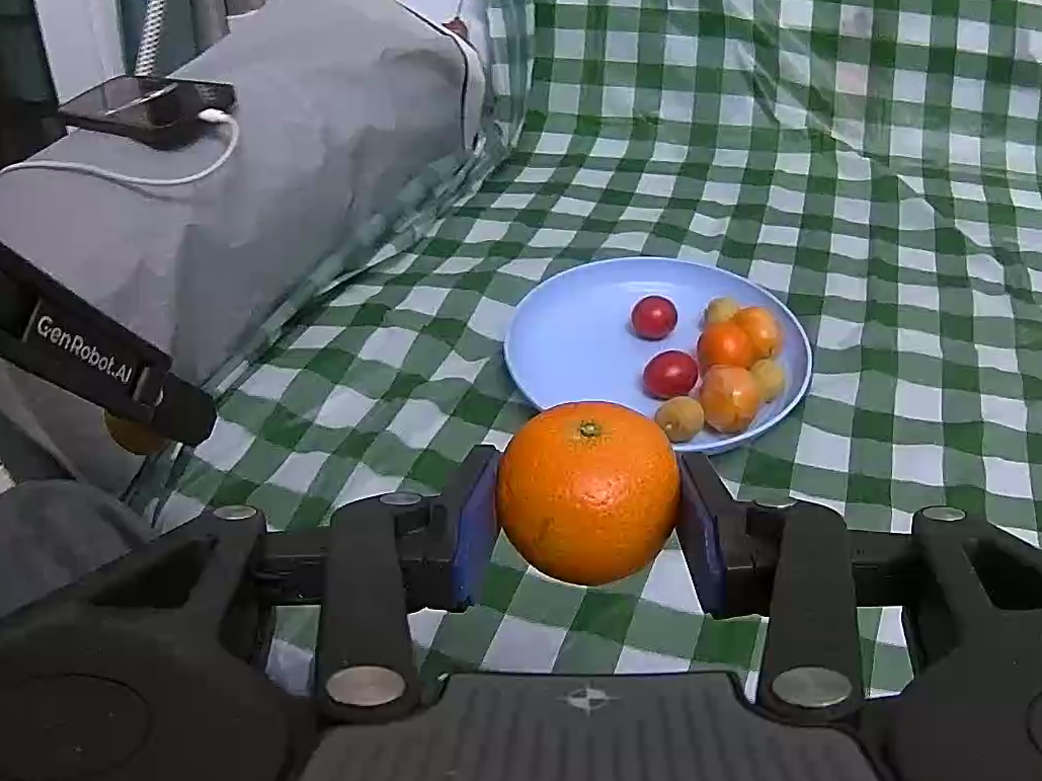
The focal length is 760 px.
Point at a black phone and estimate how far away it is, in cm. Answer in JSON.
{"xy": [154, 110], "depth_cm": 45.6}
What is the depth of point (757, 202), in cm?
66.7
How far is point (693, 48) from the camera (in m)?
0.739
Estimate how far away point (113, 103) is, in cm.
47.0
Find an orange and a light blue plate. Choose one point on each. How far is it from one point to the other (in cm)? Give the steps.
Orange: pixel (587, 485), depth ~ 11.7 cm
Light blue plate: pixel (571, 343), depth ~ 51.1 cm
Difference in the image plane ~ 1.4 cm
Depth difference = 51.1 - 11.7 = 39.4 cm
Distance = sqrt(difference in the image plane**2 + depth difference**2) = sqrt(1.4**2 + 39.4**2) = 39.4 cm
